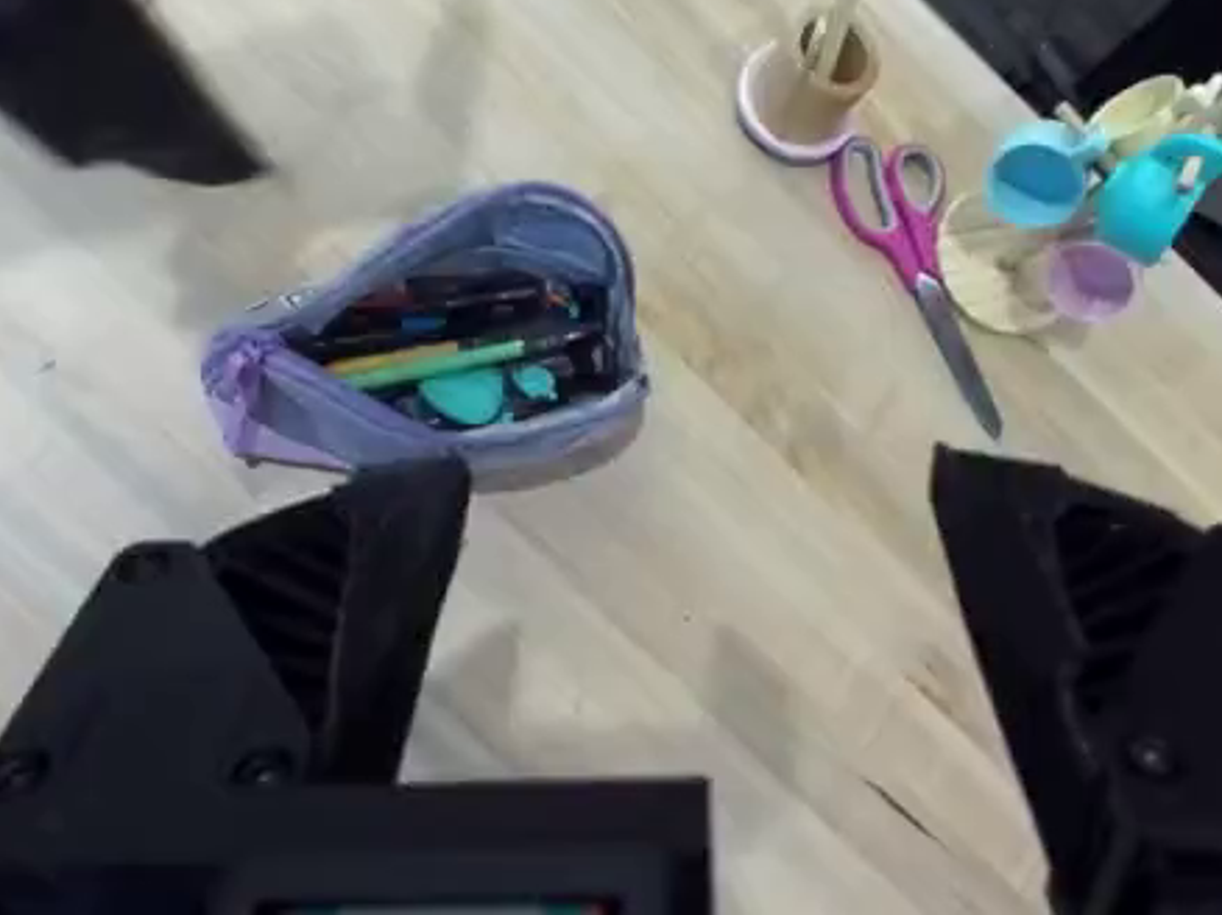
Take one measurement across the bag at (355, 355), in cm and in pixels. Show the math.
Actual size ~ 21.0 cm
Edge pixels: (201, 378), (632, 315)
Apparent size = sqrt((632 - 201)**2 + (378 - 315)**2) = 436 px
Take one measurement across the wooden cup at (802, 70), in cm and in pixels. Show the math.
Actual size ~ 5.5 cm
Edge pixels: (773, 50), (851, 104)
Apparent size = sqrt((851 - 773)**2 + (104 - 50)**2) = 95 px
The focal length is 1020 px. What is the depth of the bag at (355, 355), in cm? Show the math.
Depth = focal length * actual size / apparent size = 1020 * 21.0 / 436 = 49.1 cm
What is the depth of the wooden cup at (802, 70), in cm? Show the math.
Depth = focal length * actual size / apparent size = 1020 * 5.5 / 95 = 59.1 cm
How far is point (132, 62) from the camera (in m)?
0.253
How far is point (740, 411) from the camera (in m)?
0.599
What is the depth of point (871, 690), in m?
0.583
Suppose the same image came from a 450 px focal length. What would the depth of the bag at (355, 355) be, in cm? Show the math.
Depth = focal length * actual size / apparent size = 450 * 21.0 / 436 = 21.7 cm
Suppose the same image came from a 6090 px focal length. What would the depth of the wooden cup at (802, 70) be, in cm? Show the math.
Depth = focal length * actual size / apparent size = 6090 * 5.5 / 95 = 352.6 cm
